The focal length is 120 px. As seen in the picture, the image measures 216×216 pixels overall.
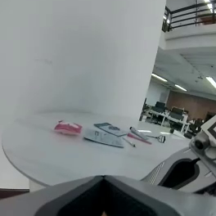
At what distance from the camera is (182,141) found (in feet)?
2.324

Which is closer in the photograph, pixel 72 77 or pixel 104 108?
pixel 72 77

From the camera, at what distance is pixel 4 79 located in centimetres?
53.6

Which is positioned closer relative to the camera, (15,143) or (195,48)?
(15,143)

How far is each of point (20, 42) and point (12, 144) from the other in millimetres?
566

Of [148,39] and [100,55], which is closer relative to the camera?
[100,55]

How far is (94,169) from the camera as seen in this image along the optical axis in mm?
264

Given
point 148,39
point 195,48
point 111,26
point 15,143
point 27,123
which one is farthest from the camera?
point 195,48

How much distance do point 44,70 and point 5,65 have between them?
21.5 centimetres

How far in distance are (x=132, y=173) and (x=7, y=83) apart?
72.1 centimetres

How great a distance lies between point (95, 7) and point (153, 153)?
0.875 m

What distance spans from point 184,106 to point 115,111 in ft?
22.009

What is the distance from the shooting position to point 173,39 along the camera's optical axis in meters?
2.666

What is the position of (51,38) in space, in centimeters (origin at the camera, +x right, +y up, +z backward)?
(-30.9, 39.3, -60.7)

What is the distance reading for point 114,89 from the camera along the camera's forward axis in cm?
87.3

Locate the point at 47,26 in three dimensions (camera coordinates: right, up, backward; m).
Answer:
(-0.324, 0.455, -0.582)

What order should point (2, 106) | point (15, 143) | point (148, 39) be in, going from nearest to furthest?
point (15, 143)
point (2, 106)
point (148, 39)

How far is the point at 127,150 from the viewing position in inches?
16.20

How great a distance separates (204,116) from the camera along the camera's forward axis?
17.827 ft

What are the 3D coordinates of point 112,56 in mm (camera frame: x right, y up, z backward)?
(31, 350, -808)

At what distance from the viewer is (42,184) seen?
7.21 inches

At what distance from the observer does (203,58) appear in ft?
9.777

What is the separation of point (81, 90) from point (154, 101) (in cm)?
561.1
